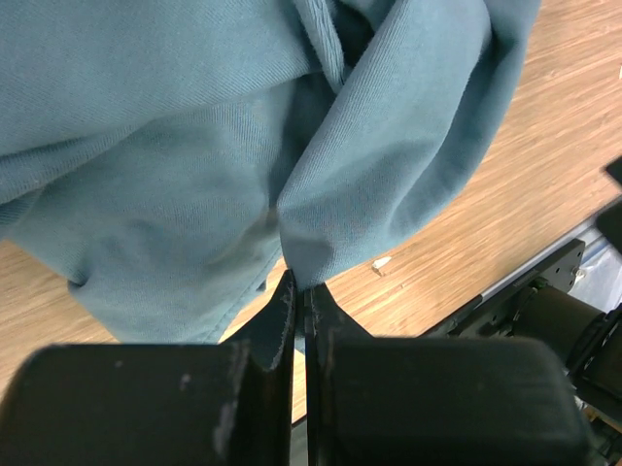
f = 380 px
What is the distance that the fingertips are from the blue cloth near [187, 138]? Report lengths in meters. Digits only.
=> 0.067
